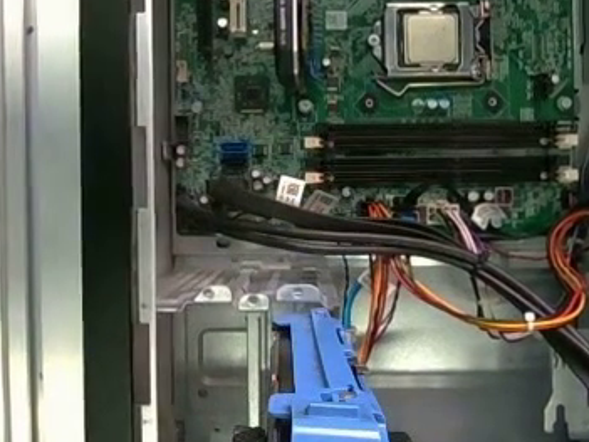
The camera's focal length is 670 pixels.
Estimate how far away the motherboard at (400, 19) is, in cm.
40.6
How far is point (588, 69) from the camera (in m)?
0.40
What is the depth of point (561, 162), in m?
0.38
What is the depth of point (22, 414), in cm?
42.7
